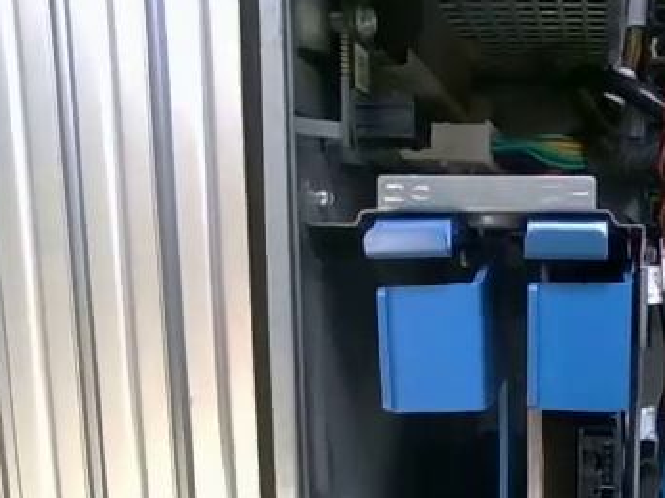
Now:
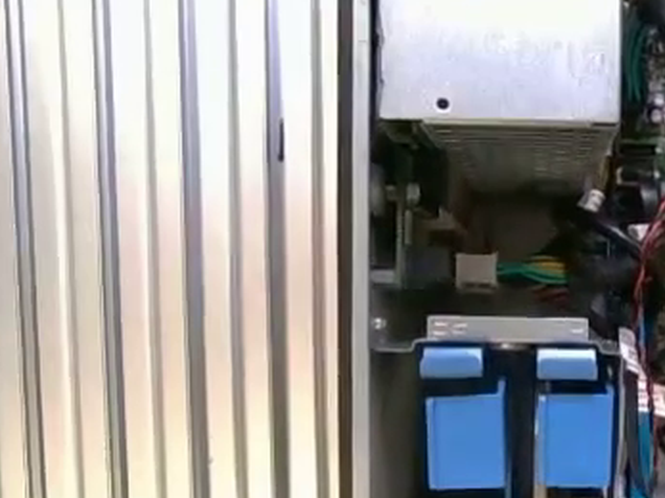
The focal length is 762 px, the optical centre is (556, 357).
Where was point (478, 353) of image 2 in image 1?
[446, 226]
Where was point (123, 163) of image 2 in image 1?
[80, 57]
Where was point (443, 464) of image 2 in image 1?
[403, 377]
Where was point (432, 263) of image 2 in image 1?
[394, 121]
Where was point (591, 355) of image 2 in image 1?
[601, 228]
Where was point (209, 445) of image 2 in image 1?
[187, 381]
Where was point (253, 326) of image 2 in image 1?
[232, 245]
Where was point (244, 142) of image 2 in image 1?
[215, 29]
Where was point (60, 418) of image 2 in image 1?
[23, 351]
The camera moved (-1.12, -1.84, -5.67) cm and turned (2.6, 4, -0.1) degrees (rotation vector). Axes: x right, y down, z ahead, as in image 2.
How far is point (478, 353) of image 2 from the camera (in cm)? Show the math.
Same point in image 1: (446, 226)
Lens distortion: small
Corrected for the turn = (446, 226) rotated by (-2.6, -4, 0.1) degrees = (392, 260)
Parallax in y = 260 − 353 = -93 px
Pixels from centre = 260 − 357 = -97 px
Depth = (focal length × move down − pixels from centre × move ahead) ÷ parallax = (762 × (-1.84) − (-97) × (-5.67)) ÷ (-93) = (-1402.08 − 549.99) ÷ (-93) = -1952.07 ÷ (-93) = 21.0 cm
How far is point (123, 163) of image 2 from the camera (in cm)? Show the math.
Same point in image 1: (80, 57)
Lens distortion: too large to triangulate
Estimated depth ≈ 35.5 cm
